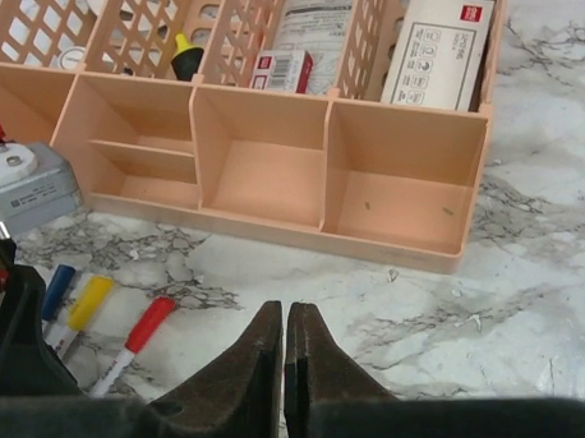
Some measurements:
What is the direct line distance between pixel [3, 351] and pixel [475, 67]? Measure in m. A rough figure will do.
0.31 m
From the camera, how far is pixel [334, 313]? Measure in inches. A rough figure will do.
13 in
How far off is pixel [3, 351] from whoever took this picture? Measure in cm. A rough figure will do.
24 cm
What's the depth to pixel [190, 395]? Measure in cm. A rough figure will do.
8 cm
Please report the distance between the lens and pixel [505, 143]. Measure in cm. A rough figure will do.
34 cm
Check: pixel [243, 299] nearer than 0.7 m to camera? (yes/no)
Yes
